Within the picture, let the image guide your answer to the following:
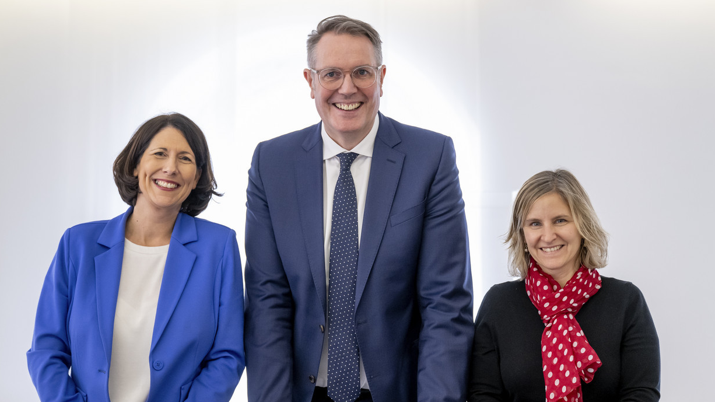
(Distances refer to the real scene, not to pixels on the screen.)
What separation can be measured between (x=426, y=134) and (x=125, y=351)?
46.2 inches

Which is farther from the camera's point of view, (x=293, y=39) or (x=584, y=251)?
(x=293, y=39)

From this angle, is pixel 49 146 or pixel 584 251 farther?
pixel 49 146

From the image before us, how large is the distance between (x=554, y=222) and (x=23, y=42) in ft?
10.6

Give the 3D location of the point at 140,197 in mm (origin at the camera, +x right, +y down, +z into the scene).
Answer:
(-726, -12, 2017)

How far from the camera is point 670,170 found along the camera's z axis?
3.61m

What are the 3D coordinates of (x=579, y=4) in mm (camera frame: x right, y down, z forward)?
(1322, -1168, 3610)

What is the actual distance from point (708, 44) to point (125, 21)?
3484 millimetres

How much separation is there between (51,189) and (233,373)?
7.58ft

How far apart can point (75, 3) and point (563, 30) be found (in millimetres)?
2907

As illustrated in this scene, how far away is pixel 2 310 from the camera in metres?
3.57

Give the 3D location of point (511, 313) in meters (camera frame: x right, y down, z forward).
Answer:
(0.52, 0.38, 2.03)

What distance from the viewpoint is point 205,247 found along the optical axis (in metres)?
1.98

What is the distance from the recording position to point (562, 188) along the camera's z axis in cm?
205

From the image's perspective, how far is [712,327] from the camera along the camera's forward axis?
11.8 ft

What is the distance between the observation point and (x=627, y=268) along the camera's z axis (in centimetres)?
361

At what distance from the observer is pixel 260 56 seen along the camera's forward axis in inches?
142

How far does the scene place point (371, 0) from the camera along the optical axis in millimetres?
3629

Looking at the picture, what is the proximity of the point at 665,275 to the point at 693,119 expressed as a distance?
3.10 feet

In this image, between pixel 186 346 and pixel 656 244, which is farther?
pixel 656 244

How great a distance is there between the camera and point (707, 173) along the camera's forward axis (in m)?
3.61
